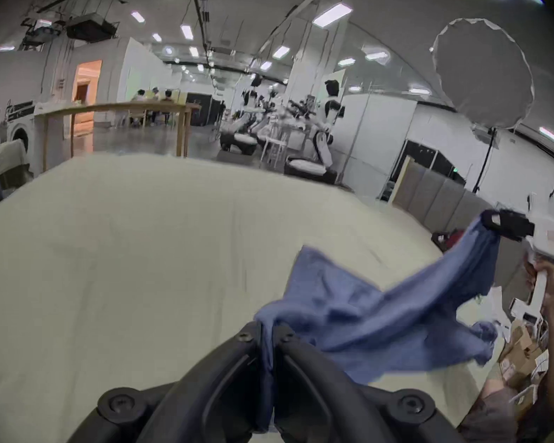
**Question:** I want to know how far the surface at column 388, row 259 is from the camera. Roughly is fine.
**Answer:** 54 centimeters.

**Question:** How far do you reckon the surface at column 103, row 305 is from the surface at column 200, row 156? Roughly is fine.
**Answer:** 330 centimeters.

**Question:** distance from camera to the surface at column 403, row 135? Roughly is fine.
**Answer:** 233 centimeters.

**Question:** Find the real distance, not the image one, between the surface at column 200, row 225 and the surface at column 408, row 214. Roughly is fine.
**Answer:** 130 centimeters.

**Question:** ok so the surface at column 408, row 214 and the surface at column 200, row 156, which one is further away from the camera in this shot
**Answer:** The surface at column 200, row 156.

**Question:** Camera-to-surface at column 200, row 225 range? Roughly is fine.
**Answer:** 42 centimeters.

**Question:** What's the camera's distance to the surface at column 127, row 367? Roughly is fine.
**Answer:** 13 centimeters.

